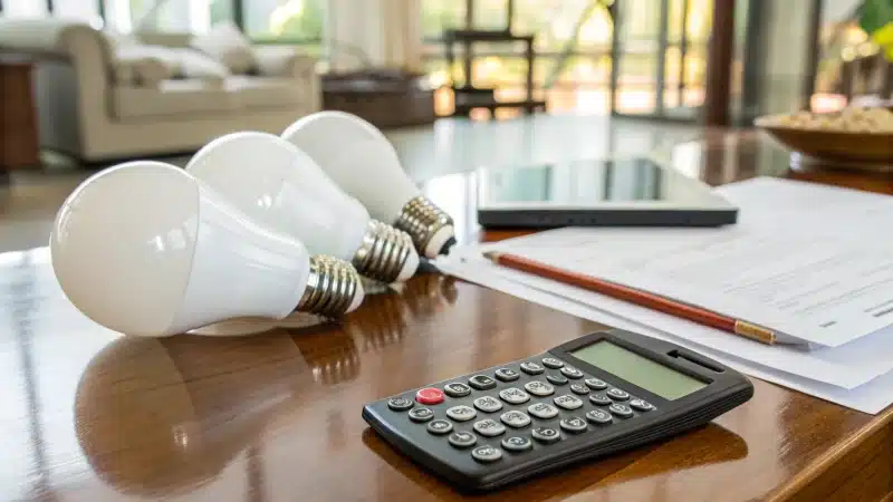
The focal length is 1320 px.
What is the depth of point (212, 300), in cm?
51.1
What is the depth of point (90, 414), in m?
0.47
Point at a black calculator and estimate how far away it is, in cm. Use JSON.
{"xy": [557, 409], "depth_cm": 44.9}
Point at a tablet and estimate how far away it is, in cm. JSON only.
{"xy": [596, 195], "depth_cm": 76.8}
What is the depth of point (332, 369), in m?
0.52
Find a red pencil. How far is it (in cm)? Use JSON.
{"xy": [633, 296], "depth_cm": 58.3}
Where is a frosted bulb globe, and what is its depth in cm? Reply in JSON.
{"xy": [180, 257], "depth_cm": 49.2}
